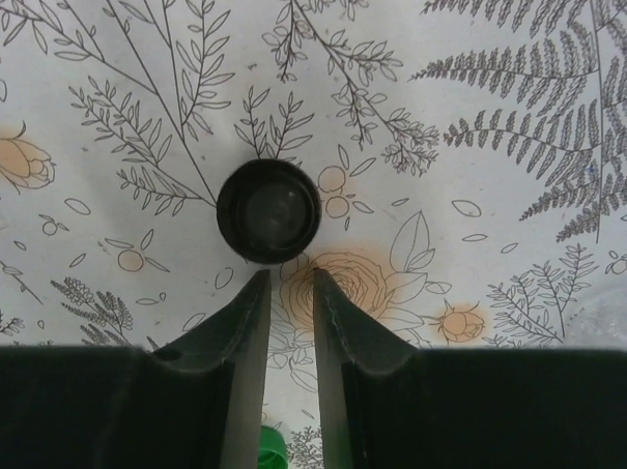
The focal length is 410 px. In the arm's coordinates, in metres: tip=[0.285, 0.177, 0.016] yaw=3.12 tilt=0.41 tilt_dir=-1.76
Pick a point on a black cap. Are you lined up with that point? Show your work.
Black cap: at (268, 202)
Where the gripper would land: (291, 273)
Offset right in the image ≈ -0.008 m
Offset up in the image ≈ 0.033 m
Image right, in the arm's axes = (cos(yaw), sin(yaw)) = (cos(3.12), sin(3.12)) = (-1.000, 0.022)
Image up, in the arm's axes = (-sin(yaw), cos(yaw)) = (-0.022, -1.000)
Move = offset right · image right + offset up · image up = -0.008 · (-1.000, 0.022) + 0.033 · (-0.022, -1.000) = (0.007, -0.033) m
New position = tip + move = (0.285, 0.177) + (0.007, -0.033) = (0.292, 0.144) m
Length of the move = √(0.007² + (-0.033)²) = 0.034 m
Lined up (within 0.02 m)? 0.034 ≥ 0.02, so no
